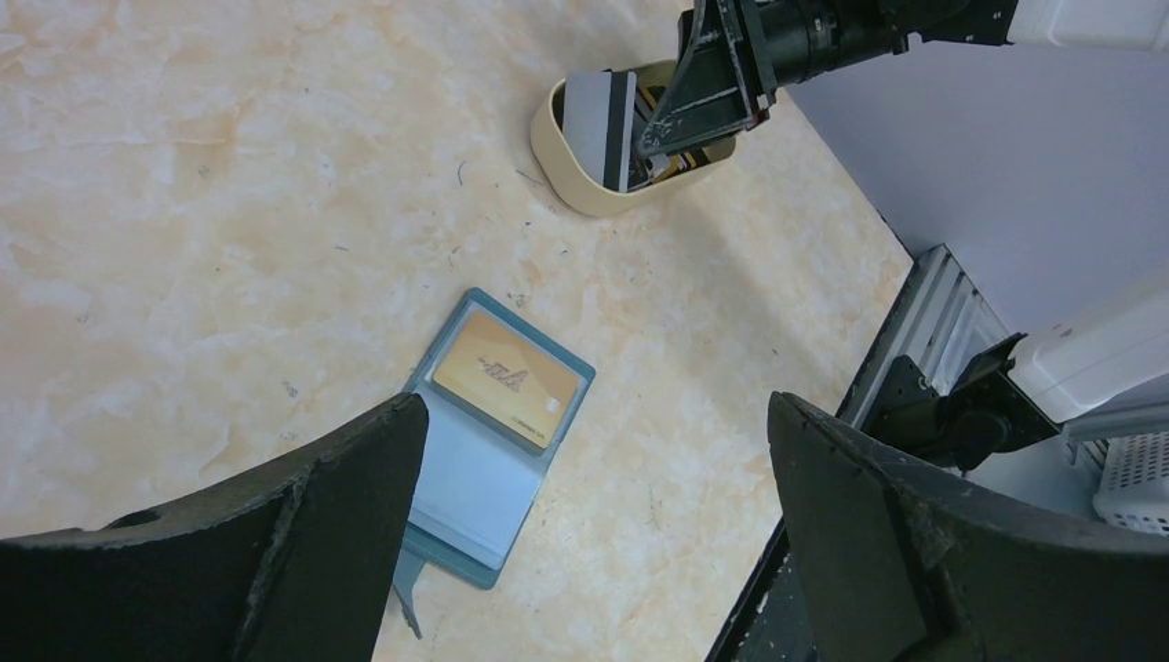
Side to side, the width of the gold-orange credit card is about 54 millimeters.
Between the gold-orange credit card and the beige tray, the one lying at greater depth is the beige tray.
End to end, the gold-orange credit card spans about 86 millimeters.
